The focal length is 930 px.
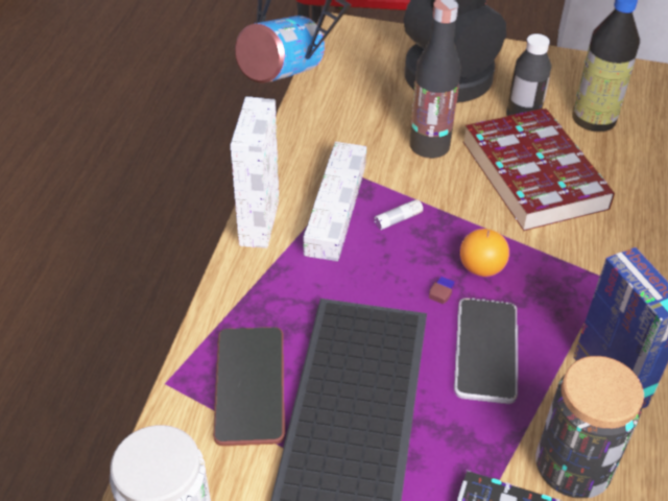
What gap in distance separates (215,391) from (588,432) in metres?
0.406

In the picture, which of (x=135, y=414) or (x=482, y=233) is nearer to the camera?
(x=482, y=233)

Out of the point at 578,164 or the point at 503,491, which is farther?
the point at 578,164

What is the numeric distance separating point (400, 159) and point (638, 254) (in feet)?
1.466

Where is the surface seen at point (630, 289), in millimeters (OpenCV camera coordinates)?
(301, 40, 930)

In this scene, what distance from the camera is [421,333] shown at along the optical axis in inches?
42.63

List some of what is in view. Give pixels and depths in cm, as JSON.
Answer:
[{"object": "book", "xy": [537, 169], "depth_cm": 126.2}, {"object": "plug", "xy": [442, 290], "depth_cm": 113.3}, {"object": "bottle", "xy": [436, 87], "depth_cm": 123.3}, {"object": "box", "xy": [335, 201], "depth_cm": 120.4}]

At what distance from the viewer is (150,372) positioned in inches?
74.62

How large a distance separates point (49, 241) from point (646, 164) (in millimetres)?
1380

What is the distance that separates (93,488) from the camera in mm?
1712

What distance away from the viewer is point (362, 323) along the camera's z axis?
42.86 inches

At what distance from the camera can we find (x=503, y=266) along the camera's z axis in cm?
114.4

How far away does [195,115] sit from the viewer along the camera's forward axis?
8.126ft

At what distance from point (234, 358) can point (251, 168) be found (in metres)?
0.224

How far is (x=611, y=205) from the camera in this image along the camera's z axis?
4.094 ft

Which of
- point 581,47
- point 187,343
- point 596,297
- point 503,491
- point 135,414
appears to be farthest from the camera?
point 581,47

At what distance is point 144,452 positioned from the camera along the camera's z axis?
2.797 ft

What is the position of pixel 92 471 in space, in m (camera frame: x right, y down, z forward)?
(-0.449, 0.410, 1.737)
